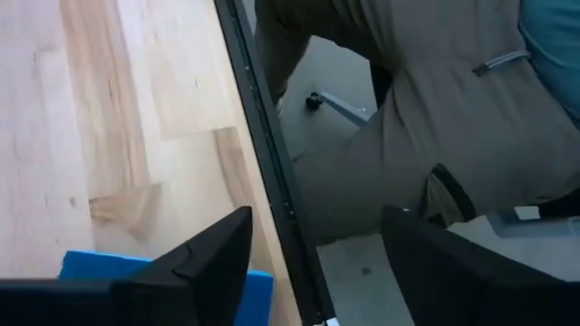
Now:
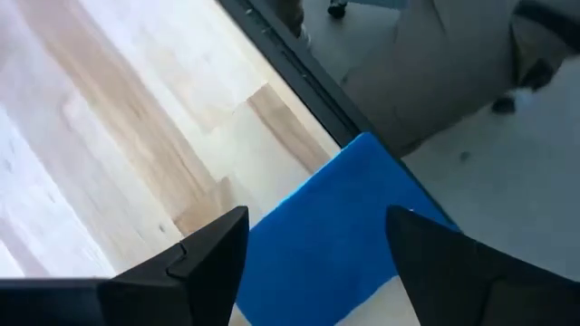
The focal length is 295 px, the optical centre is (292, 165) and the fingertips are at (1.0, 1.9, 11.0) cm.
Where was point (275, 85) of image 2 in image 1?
[240, 130]
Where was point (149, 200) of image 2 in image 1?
[77, 172]
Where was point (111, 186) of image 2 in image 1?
[44, 141]
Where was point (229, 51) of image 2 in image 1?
[217, 88]
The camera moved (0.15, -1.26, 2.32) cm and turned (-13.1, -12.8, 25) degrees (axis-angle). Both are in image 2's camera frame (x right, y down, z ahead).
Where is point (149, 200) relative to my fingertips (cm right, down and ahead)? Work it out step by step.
Match in image 1: (77, 172)
Lens distortion: small
With the camera's turn undone = (77, 172) rotated by (13.1, 12.8, -25) degrees = (171, 175)
Disparity in y = 175 - 200 = -25 px
Pixels from centre = 175 - 165 = 10 px
Depth = (focal length * move down - pixels from centre * move ahead) / disparity = (295 * (-1.26) - 10 * 2.32) / (-25) = (-371.7 - 23.2) / (-25) = -394.9 / (-25) = 15.8 cm
Right of the camera = (x - centre x) * depth / focal length = (149 - 292) * 15.8 / 295 = -7.7 cm
Down from the camera = (y - centre y) * depth / focal length = (200 - 165) * 15.8 / 295 = 1.9 cm
From the fingertips = (right, down, depth) - fingertips = (-7.7, 1.9, 15.8) - (1.0, 1.9, 11.0) = (-8.7, 0.0, 4.8) cm
Between the fingers? no
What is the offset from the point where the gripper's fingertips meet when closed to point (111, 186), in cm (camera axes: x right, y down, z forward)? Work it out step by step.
Match in image 1: (44, 141)
Lens distortion: small
With the camera's turn undone = (44, 141) rotated by (13.1, 12.8, -25) degrees = (135, 163)
Disparity in x = 135 - 111 = 24 px
Pixels from centre = 135 - 292 = -157 px
Depth = (focal length * move right - pixels from centre * move ahead) / disparity = (295 * 0.15 - (-157) * 2.32) / 24 = (44.25 - (-364.24)) / 24 = 408.49 / 24 = 17.0 cm
Right of the camera ≈ -10.6 cm
Down from the camera ≈ 1.2 cm
From the fingertips = (right, down, depth) - fingertips = (-10.6, 1.2, 17.0) - (1.0, 1.9, 11.0) = (-11.6, -0.7, 6.0) cm
Between the fingers? no
